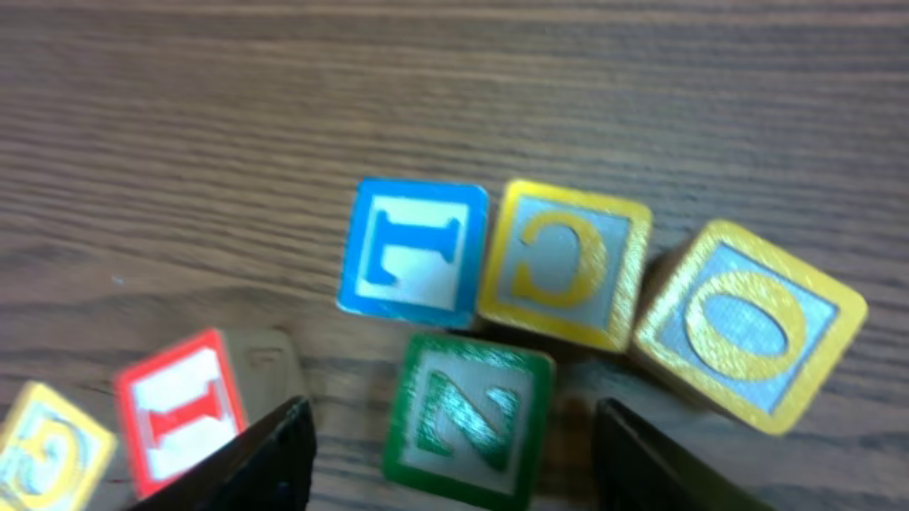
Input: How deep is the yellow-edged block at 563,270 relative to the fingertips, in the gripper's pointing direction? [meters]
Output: approximately 0.010 m
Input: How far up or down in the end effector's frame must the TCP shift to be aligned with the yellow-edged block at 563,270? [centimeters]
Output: up: 3.0 cm
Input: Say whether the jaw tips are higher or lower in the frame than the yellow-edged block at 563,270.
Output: lower
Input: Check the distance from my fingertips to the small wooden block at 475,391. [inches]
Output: approximately 0.4 in
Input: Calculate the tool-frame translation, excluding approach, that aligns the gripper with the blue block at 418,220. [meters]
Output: left: 0.007 m, up: 0.036 m
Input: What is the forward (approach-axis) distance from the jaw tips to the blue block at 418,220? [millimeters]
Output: approximately 21 mm
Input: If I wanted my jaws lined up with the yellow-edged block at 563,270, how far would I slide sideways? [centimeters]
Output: right: 2.2 cm
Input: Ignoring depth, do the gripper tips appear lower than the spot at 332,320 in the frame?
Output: yep
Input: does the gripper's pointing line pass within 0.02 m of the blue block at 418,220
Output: nope
